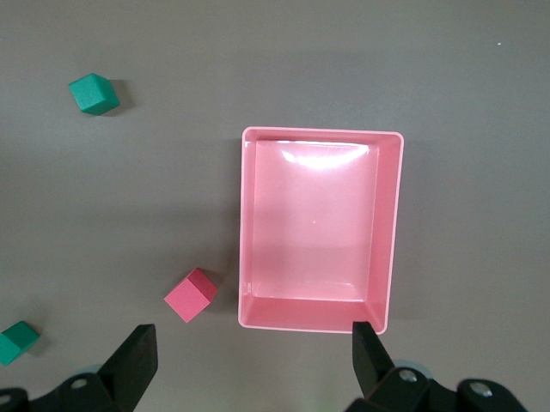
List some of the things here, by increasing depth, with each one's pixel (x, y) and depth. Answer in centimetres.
green cube: [94, 94], 54.5 cm
pink cube: [195, 292], 57.8 cm
pink plastic tray: [319, 207], 60.6 cm

